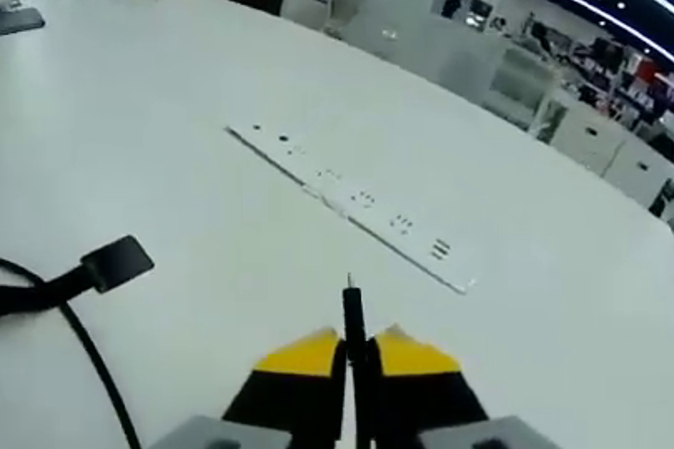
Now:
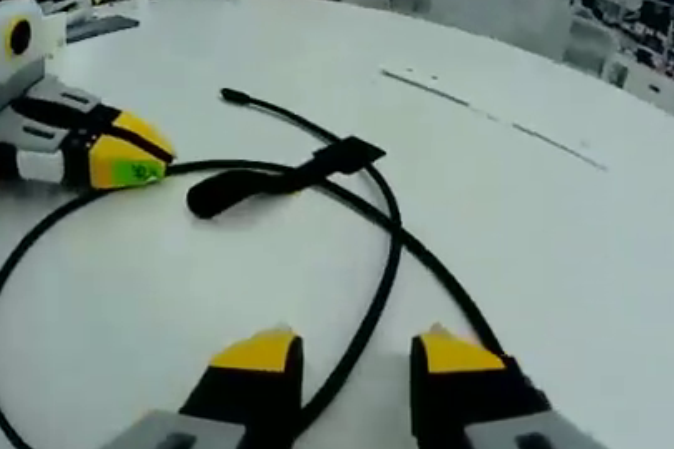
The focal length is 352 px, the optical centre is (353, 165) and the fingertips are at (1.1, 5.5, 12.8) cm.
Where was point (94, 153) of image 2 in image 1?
out of view
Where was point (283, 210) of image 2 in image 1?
[32, 327]
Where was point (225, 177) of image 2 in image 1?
out of view
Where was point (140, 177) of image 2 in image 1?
out of view
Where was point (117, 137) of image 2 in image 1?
out of view
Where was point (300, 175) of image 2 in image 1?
[49, 292]
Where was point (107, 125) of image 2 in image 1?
out of view
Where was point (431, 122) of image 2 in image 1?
[257, 204]
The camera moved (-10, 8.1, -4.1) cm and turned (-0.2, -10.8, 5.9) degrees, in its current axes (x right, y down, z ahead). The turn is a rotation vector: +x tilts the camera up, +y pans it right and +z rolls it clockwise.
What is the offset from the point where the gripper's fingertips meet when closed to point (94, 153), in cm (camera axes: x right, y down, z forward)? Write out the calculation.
Match in image 1: out of view, so can't triangulate
Depth ≈ 16.3 cm
Right of the camera ≈ -15.0 cm
Down from the camera ≈ -0.7 cm
From the fingertips = (right, down, depth) - fingertips = (-15.0, -0.7, 16.3) - (1.1, 5.5, 12.8) = (-16.1, -6.2, 3.5) cm
Between the fingers? no
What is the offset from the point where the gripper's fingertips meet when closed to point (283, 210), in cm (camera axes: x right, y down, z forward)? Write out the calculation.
Match in image 1: (32, 327)
Lens distortion: too large to triangulate
Depth ≈ 19.7 cm
Right of the camera = (x - centre x) · depth / focal length = (283 - 353) · 19.7 / 352 = -3.9 cm
Down from the camera = (y - centre y) · depth / focal length = (210 - 165) · 19.7 / 352 = 2.5 cm
From the fingertips = (right, down, depth) - fingertips = (-3.9, 2.5, 19.7) - (1.1, 5.5, 12.8) = (-5.0, -3.0, 6.9) cm
Between the fingers? no
